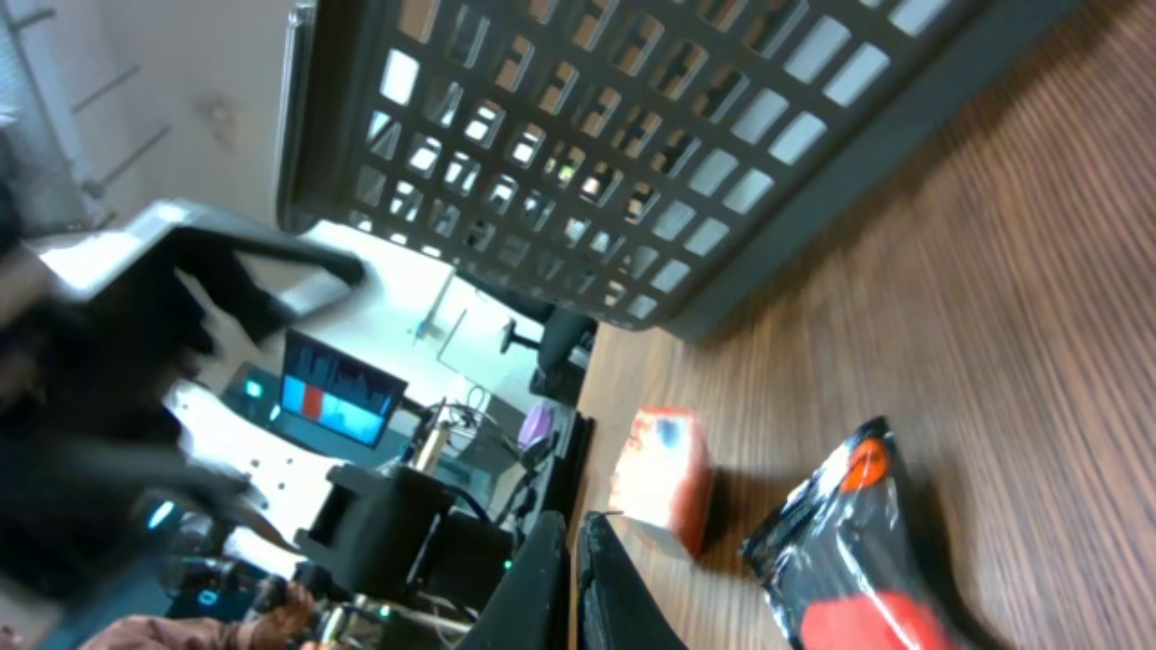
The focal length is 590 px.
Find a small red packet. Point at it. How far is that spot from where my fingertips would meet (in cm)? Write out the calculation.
Where the fingertips would meet: pixel (571, 538), depth ≈ 9.5 cm
Small red packet: pixel (663, 472), depth ≈ 26.1 cm
Ahead = object depth − fingertip depth = 26.1 − 9.5 = 16.6 cm
Right of the fingertips ≈ 4.1 cm
Down from the fingertips ≈ 3.1 cm
Straight-line distance = √(ahead² + right² + down²) = √(16.6² + 4.1² + 3.1²) = 17.4 cm
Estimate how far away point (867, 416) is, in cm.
22.9
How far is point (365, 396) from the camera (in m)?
1.673
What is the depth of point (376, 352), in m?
3.613
